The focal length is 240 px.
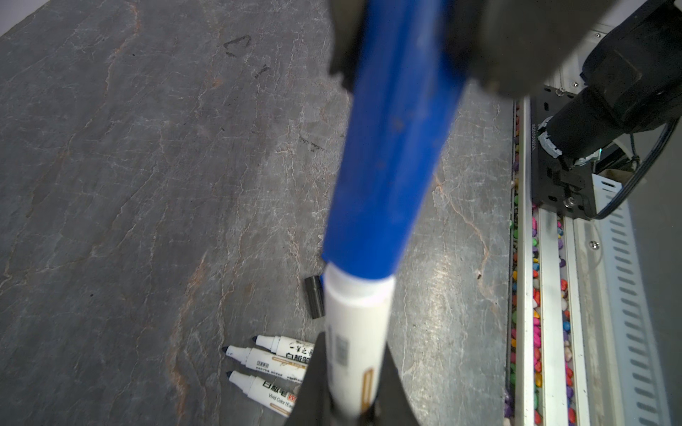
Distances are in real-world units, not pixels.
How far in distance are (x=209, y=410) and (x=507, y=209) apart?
1.130 feet

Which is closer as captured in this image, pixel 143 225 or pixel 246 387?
pixel 246 387

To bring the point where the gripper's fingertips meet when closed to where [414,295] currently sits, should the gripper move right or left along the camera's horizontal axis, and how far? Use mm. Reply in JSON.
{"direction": "right", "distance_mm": 69}

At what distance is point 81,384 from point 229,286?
4.82 inches

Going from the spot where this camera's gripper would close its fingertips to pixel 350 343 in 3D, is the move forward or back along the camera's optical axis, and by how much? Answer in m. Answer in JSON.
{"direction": "back", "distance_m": 0.048}

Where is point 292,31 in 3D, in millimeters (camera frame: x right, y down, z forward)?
(-82, -259, 372)

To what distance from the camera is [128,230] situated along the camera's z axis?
0.780ft

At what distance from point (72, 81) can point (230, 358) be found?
14.93 inches

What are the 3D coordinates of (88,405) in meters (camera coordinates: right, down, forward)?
(-0.198, 0.142, 0.185)

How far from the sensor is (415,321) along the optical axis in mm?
226

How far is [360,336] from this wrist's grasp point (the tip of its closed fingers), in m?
0.057

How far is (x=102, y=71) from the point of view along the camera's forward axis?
1.023 ft

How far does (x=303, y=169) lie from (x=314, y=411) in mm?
243

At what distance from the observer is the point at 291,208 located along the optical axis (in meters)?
0.259

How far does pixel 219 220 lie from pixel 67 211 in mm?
150

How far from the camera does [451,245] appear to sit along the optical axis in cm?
25.8

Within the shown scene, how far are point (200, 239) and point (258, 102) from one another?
177 mm

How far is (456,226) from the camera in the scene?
0.875ft

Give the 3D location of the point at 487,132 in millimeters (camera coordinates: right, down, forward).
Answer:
(192, -98, 324)

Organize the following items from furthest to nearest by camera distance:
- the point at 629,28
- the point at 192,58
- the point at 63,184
the point at 192,58 → the point at 63,184 → the point at 629,28

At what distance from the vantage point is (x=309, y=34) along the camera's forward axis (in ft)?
1.225

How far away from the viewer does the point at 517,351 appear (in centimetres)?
22.7

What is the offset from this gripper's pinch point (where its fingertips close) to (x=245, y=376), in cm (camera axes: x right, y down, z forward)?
(-8.0, 7.5, 9.9)

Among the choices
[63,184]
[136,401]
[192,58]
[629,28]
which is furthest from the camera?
[192,58]

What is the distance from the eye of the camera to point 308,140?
29.5 centimetres

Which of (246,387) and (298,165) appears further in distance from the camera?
(298,165)

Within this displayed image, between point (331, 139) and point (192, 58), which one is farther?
point (192, 58)
